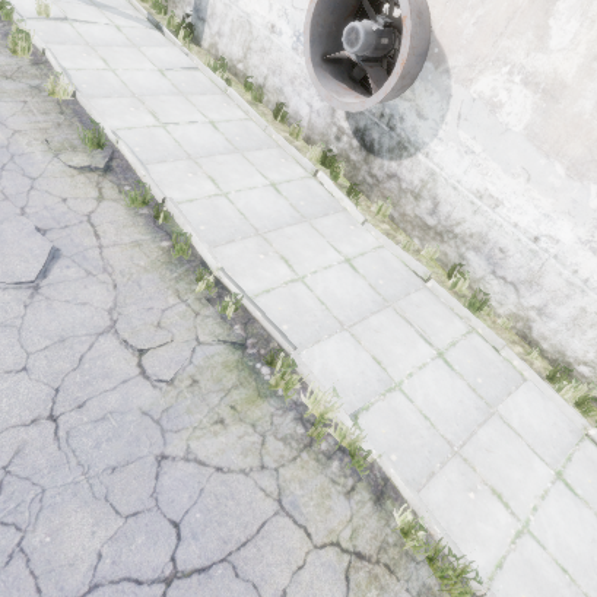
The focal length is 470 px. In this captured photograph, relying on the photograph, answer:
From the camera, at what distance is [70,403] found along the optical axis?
4569 millimetres

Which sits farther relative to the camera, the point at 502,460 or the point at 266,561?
the point at 502,460

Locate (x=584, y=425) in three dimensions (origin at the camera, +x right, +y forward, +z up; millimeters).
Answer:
(3923, 6397, -1718)

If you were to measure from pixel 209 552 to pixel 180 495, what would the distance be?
0.53 m

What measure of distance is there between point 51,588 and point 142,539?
0.67m

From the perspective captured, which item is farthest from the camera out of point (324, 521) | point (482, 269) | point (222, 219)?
point (482, 269)

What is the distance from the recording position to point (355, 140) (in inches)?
337

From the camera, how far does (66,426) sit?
442cm

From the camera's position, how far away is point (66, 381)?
469 cm

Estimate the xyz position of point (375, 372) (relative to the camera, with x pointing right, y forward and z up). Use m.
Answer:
(0.99, 5.97, -0.92)

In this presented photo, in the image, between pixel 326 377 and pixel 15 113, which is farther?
pixel 15 113

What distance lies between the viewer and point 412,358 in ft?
20.9

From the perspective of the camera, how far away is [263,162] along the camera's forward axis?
8464mm

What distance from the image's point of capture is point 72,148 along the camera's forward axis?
7.01 metres

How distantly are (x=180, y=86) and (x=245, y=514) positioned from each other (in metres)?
8.26

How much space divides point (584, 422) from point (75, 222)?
24.0 feet

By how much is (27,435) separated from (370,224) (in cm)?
583

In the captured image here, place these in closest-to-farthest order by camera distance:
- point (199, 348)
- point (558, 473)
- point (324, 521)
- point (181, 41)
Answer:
point (324, 521) → point (199, 348) → point (558, 473) → point (181, 41)

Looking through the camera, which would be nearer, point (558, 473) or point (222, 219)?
point (558, 473)

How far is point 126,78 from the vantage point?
8.92 metres

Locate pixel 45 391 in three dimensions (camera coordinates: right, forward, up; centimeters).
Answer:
(-238, 457, -86)

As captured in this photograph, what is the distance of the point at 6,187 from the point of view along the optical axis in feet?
20.0

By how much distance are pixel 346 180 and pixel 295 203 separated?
1.63 metres
